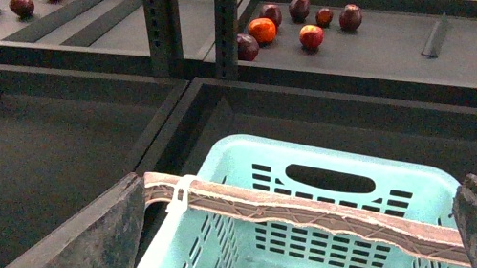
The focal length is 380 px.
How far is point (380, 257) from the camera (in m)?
0.511
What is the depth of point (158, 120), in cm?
74.5
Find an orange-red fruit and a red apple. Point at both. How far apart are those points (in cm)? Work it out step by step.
Orange-red fruit: pixel (262, 29), depth: about 126.0 cm
Red apple: pixel (312, 33), depth: about 127.6 cm
Difference in the image plane: about 16.6 cm
Depth difference = 127.6 - 126.0 = 1.6 cm
Total distance = sqrt(difference in the image plane^2 + depth difference^2) = sqrt(16.6^2 + 1.6^2) = 16.7 cm
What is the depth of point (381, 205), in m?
0.483
